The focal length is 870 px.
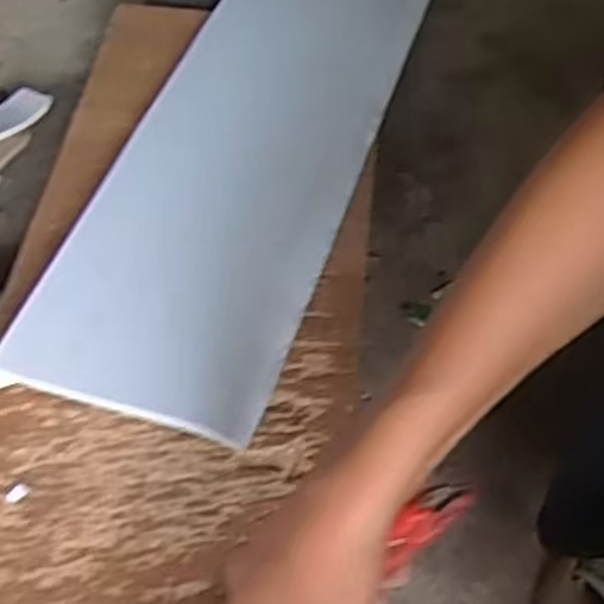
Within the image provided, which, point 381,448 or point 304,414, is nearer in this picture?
point 381,448

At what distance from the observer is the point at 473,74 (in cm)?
78.8

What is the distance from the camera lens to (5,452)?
52.6cm

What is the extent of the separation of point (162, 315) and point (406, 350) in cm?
18.2

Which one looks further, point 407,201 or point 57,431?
point 407,201

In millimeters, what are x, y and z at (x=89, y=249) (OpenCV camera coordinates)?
(-128, -34, 552)

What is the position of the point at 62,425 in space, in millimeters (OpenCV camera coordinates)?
(-135, 68, 534)

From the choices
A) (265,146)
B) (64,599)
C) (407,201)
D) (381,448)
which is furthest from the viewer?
(407,201)

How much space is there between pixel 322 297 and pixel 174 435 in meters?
0.126

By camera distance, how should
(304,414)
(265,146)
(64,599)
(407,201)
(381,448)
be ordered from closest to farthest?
1. (381,448)
2. (64,599)
3. (304,414)
4. (265,146)
5. (407,201)

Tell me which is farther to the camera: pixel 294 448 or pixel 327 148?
pixel 327 148

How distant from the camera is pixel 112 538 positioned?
1.641 ft

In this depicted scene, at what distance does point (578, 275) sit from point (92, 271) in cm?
32.5

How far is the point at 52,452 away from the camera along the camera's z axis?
52.6 centimetres

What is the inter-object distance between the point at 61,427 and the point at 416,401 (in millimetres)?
274

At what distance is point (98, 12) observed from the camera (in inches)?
33.01

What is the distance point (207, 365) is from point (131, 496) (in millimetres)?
83

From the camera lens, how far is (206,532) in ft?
1.647

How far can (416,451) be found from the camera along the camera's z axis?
0.332 meters

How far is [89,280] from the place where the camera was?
21.59 inches

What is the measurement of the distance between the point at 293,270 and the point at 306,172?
0.247 feet

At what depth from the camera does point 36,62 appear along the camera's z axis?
2.633 feet

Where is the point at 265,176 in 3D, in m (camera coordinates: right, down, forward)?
(-0.024, -0.086, 0.596)
